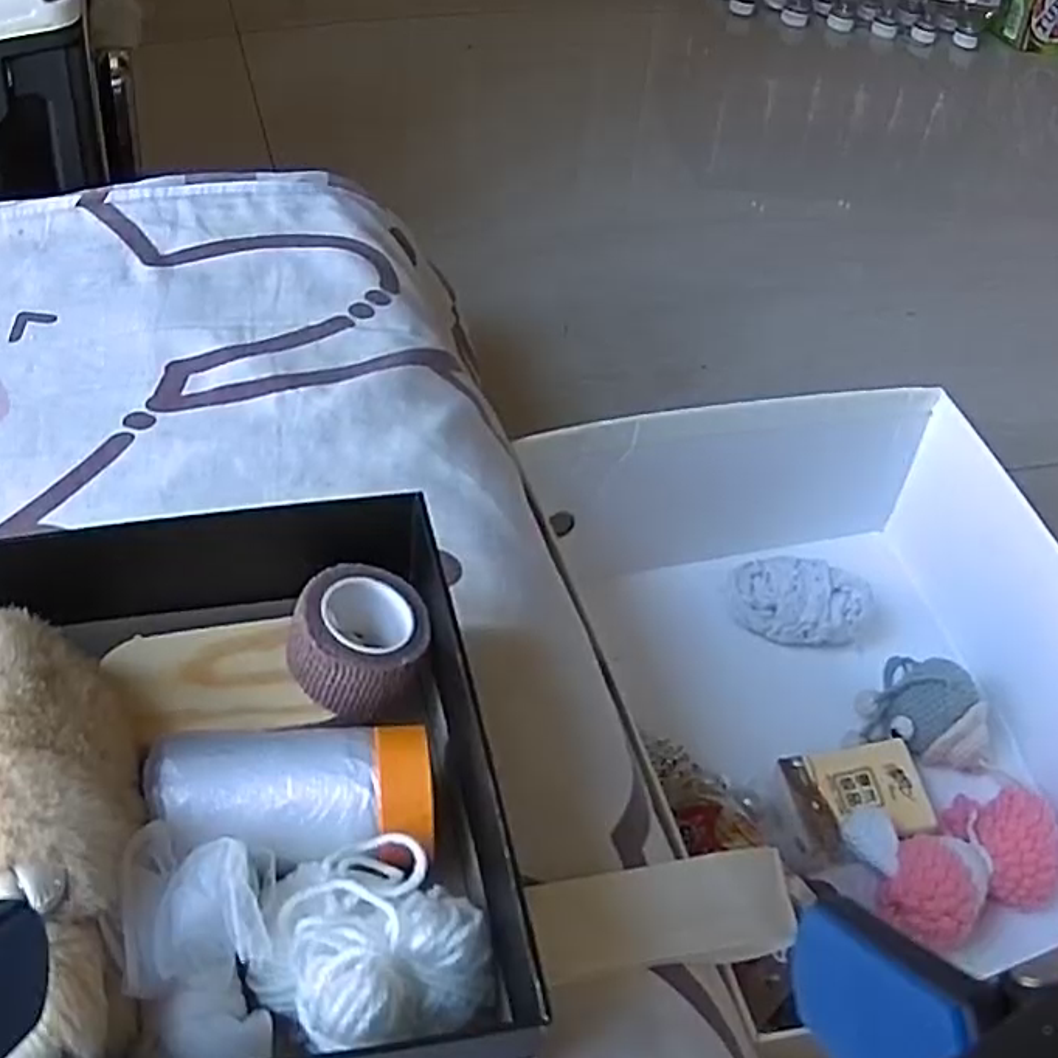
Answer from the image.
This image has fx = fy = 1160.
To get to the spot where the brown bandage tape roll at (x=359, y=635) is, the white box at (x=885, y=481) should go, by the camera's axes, 29.5 centimetres to the left, 8.9 centimetres down and 28.0 centimetres back.
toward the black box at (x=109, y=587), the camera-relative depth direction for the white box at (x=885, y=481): closer
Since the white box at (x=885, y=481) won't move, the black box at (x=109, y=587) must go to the right in the image to meet it.
